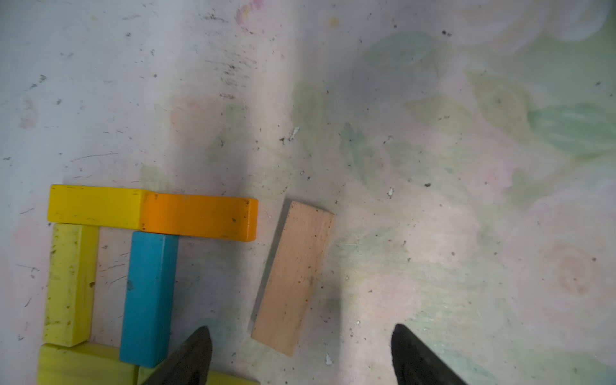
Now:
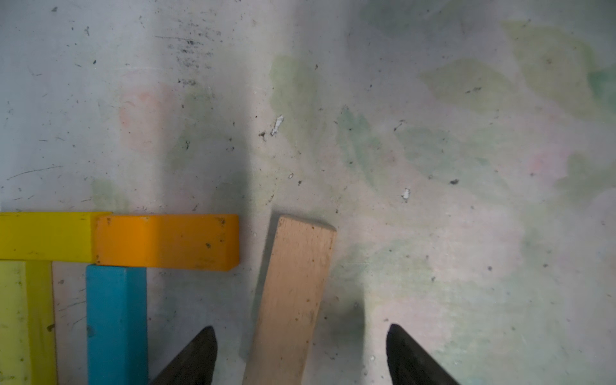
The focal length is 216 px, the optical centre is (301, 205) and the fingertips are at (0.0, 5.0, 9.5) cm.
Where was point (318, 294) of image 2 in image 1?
[317, 262]
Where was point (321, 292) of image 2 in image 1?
[320, 262]
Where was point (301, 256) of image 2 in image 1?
[306, 232]
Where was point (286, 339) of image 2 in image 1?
[289, 297]
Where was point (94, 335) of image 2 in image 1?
[132, 288]
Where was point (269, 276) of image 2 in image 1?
[280, 247]
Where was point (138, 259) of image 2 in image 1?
[176, 228]
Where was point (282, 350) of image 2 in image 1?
[285, 307]
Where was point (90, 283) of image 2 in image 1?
[135, 245]
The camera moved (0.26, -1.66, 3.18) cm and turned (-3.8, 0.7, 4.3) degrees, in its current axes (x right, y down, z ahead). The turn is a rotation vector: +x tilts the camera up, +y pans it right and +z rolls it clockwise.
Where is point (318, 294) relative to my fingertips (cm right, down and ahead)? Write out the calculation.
Match in image 1: (317, 262)
Lens distortion: small
Corrected for the turn = (317, 262) rotated by (3.8, -0.7, -4.3) degrees = (318, 246)
Disparity in y = 246 - 294 = -48 px
Pixels from centre = 246 - 205 = 41 px
Depth = (focal length · move down - pixels from centre · move ahead) / disparity = (216 · (-1.66) - 41 · 3.18) / (-48) = (-358.56 - 130.38) / (-48) = -488.94 / (-48) = 10.2 cm
Right of the camera ≈ 0.8 cm
Down from the camera ≈ 3.9 cm
Offset = (right, down, depth) - fingertips = (0.8, 3.9, 10.2) - (0.0, 5.0, 9.5) = (0.8, -1.1, 0.7) cm
If I closed now, would that point be between the fingertips? maybe
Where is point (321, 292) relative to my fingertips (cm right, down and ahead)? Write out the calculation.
Match in image 1: (320, 262)
Lens distortion: small
Corrected for the turn = (320, 262) rotated by (3.8, -0.7, -4.3) degrees = (321, 245)
Disparity in y = 245 - 292 = -47 px
Pixels from centre = 245 - 205 = 40 px
Depth = (focal length · move down - pixels from centre · move ahead) / disparity = (216 · (-1.66) - 40 · 3.18) / (-47) = (-358.56 - 127.2) / (-47) = -485.76 / (-47) = 10.3 cm
Right of the camera ≈ 1.0 cm
Down from the camera ≈ 3.8 cm
Offset = (right, down, depth) - fingertips = (1.0, 3.8, 10.3) - (0.0, 5.0, 9.5) = (1.0, -1.2, 0.8) cm
If I closed now, would that point be between the fingertips? maybe
